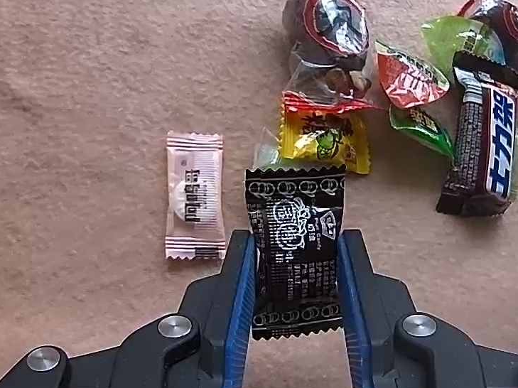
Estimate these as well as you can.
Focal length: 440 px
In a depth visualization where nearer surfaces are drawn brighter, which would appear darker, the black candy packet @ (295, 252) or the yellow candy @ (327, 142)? The yellow candy.
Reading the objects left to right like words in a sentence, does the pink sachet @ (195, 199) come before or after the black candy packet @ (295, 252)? Before.
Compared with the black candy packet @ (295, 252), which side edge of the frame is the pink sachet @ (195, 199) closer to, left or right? Left.
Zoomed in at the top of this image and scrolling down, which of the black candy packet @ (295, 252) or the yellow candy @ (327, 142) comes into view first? The yellow candy.
